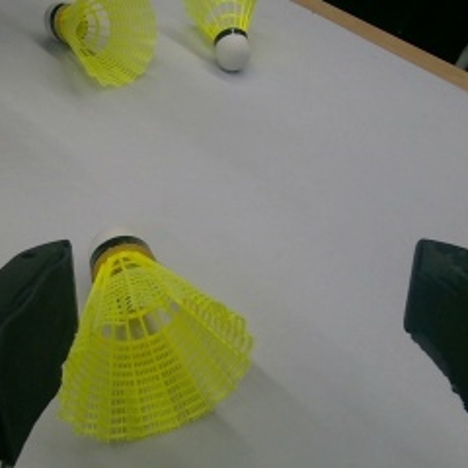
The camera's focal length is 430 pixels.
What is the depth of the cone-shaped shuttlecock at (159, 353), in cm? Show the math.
Real size: about 6.2 cm
Opposite edges: (137, 439), (179, 277)
Size in the image = sqrt((179 - 137)^2 + (439 - 277)^2) = 167 px
Distance from the camera = focal length * real size / size in the image = 430 * 6.2 / 167 = 16.0 cm
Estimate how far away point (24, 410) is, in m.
0.071
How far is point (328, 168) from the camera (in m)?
0.272
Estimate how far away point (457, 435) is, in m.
0.174
